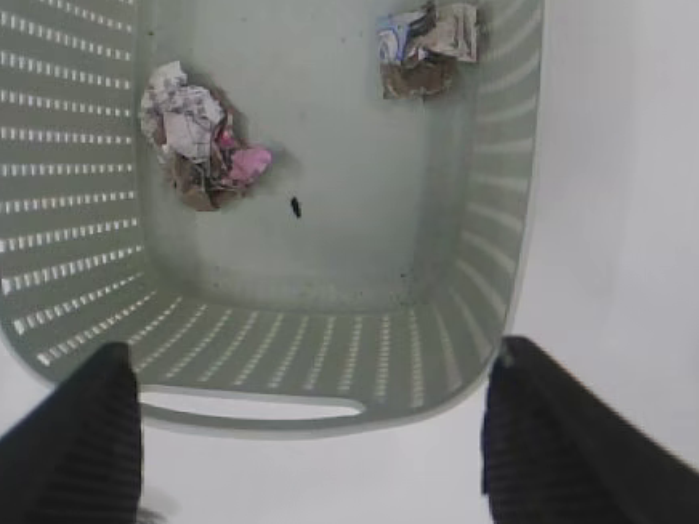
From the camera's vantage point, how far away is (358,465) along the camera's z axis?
0.312 m

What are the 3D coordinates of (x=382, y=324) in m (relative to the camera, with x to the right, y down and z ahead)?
(0.012, 0.023, 0.293)

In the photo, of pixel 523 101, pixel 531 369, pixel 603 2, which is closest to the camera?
pixel 531 369

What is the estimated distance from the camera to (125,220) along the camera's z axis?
0.297 metres

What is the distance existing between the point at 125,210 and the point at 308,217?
0.230 ft

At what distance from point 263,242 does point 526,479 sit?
0.215 metres

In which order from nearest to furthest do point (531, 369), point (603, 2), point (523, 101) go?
point (531, 369) < point (523, 101) < point (603, 2)

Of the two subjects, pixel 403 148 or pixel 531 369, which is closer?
pixel 531 369

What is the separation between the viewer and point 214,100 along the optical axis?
29.7 centimetres

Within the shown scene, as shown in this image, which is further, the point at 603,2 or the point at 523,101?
the point at 603,2

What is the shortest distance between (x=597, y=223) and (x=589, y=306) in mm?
31

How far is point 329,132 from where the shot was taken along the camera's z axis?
301 mm

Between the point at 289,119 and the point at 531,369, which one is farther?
the point at 289,119

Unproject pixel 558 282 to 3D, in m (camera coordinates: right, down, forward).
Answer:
(0.077, 0.007, 0.296)

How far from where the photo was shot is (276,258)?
308mm

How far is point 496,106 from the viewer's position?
0.266m

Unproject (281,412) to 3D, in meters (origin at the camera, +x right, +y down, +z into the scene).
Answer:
(-0.027, 0.059, 0.314)

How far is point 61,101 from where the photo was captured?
10.25 inches

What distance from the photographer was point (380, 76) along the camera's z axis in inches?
11.70

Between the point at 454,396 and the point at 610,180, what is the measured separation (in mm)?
119

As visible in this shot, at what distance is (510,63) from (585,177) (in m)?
0.063

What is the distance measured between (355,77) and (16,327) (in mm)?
151

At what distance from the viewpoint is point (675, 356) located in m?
0.293
